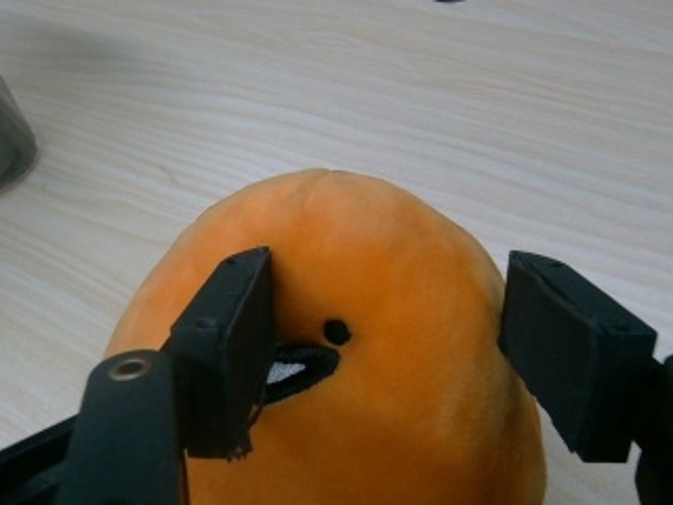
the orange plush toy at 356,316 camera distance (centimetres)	9.6
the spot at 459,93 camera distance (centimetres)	26.8
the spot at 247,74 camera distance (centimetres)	30.6
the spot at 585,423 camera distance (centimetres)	7.0
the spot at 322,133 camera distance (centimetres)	26.9
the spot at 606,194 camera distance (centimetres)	22.0
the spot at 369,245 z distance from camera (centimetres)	9.7
